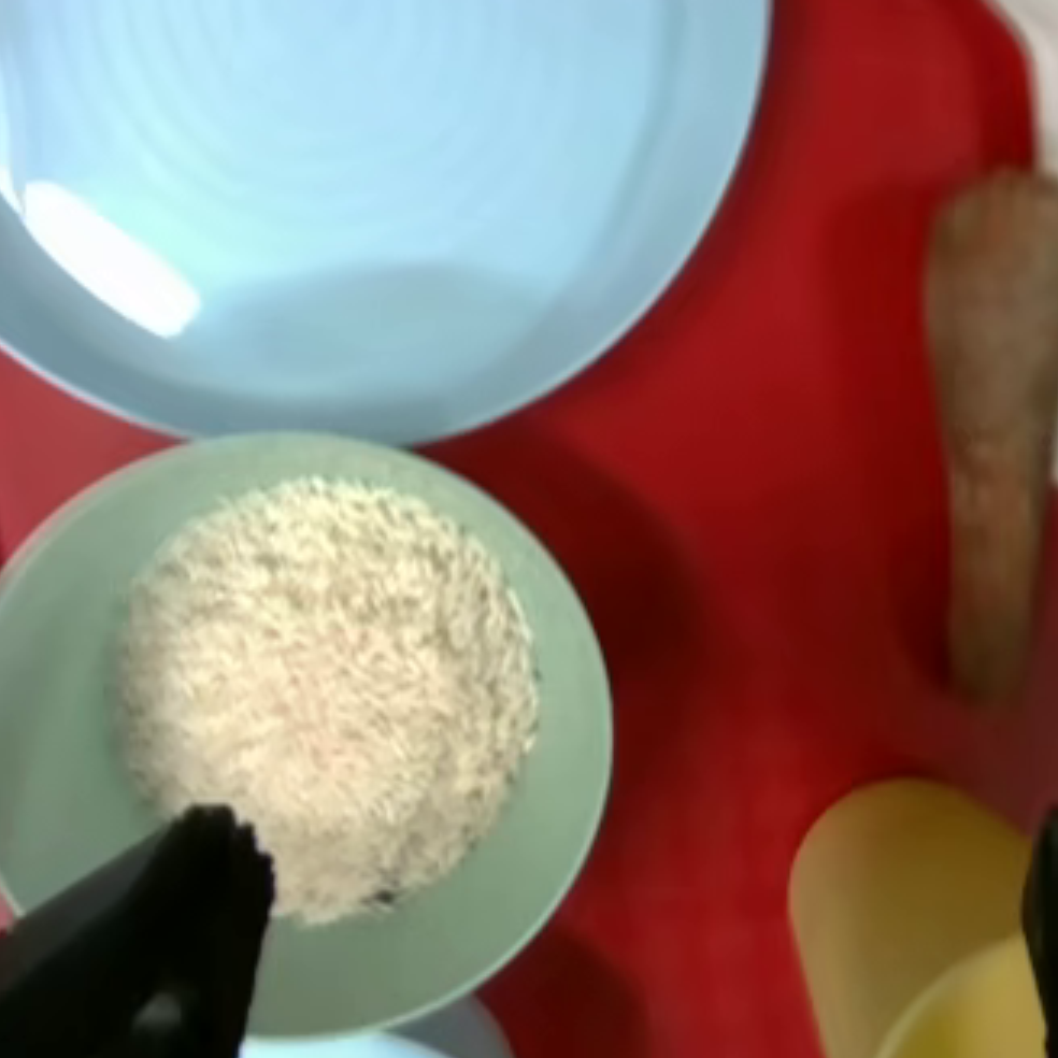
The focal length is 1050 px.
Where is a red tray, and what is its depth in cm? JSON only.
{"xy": [720, 472], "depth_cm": 24.6}
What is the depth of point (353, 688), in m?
0.236
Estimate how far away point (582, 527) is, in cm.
24.5
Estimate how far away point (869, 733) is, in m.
0.263
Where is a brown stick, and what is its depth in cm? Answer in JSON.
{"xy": [1008, 240], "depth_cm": 21.4}
